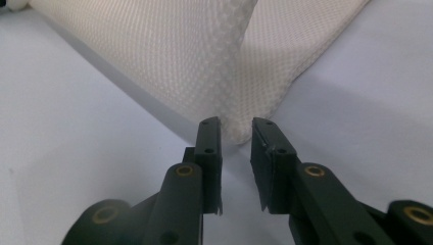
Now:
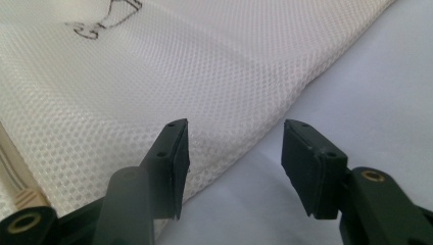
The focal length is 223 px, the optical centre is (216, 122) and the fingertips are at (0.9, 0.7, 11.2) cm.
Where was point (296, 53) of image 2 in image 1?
[281, 52]
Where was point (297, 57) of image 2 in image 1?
[282, 56]
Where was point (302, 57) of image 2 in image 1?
[287, 55]
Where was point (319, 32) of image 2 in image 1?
[303, 28]
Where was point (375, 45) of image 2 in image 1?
[352, 42]
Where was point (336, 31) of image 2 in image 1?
[319, 27]
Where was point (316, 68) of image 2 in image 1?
[300, 65]
